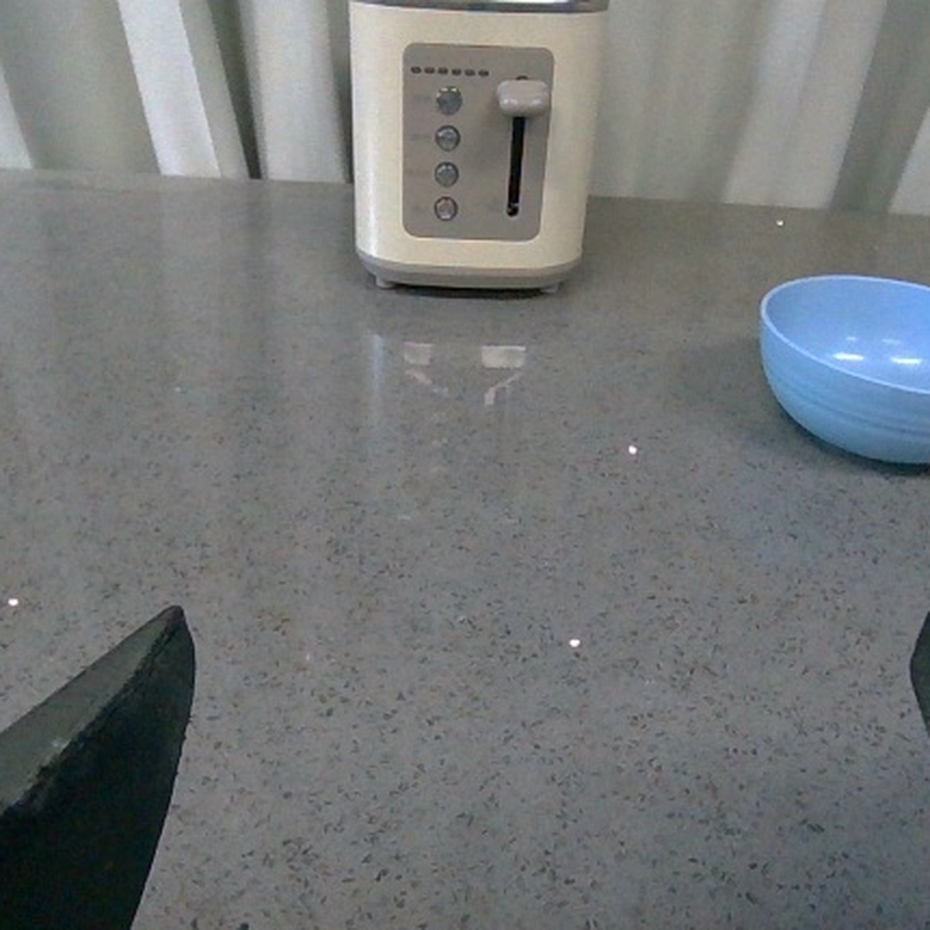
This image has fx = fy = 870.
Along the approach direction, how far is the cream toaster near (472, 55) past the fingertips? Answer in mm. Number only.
448
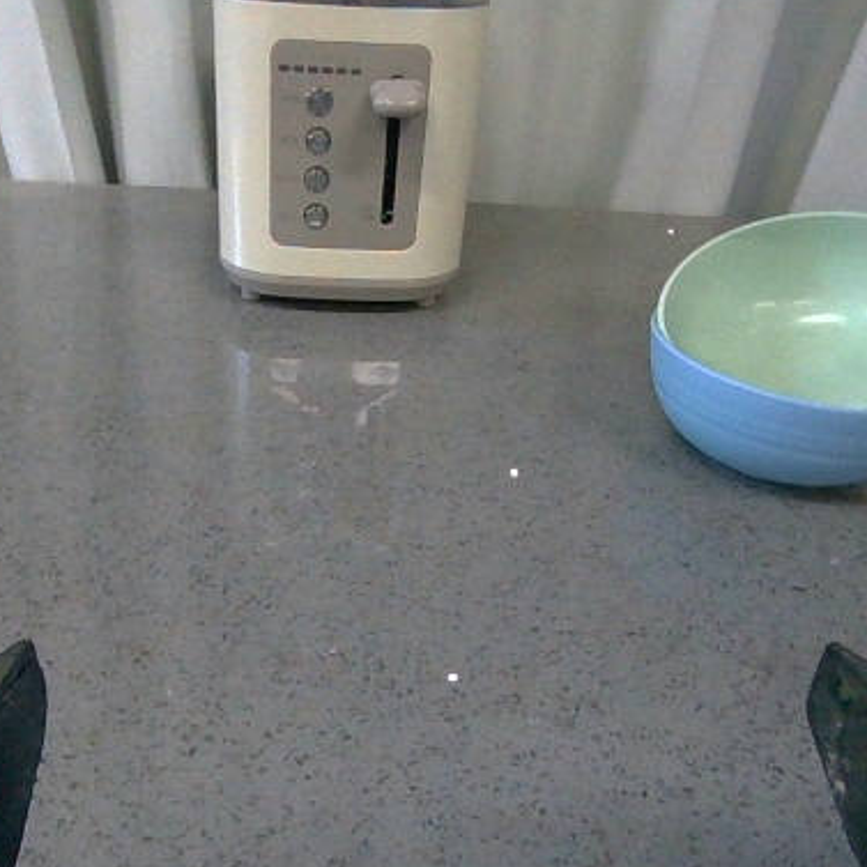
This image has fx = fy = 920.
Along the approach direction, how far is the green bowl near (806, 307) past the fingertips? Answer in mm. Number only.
361
